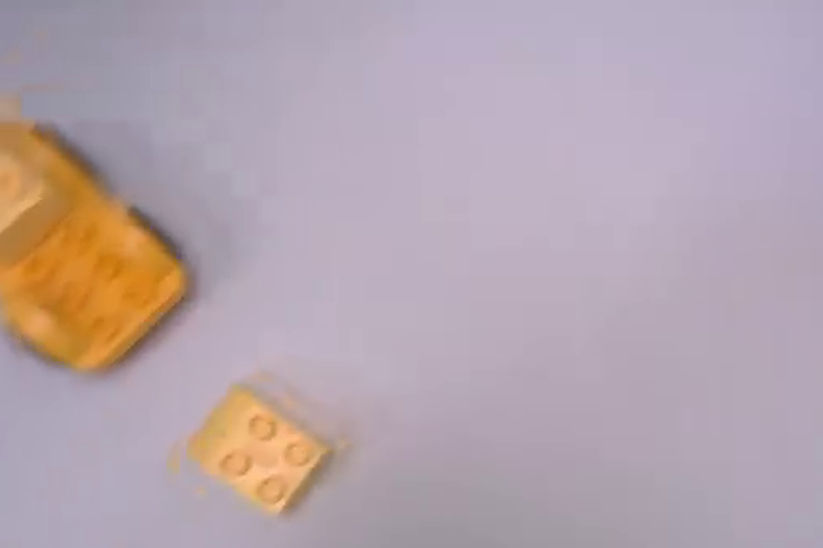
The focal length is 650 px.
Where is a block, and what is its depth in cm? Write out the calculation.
Location: (248, 444)
Endpoints: (209, 417), (306, 486)
Apparent span = √((306 − 209)² + (486 − 417)²) = 119 px
Actual span ≈ 4.3 cm
Distance = focal length × actual span / apparent span = 650 × 4.3 / 119 = 23.5 cm
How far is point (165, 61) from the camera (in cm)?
27.3
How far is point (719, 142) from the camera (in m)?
0.30
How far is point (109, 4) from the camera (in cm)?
27.4
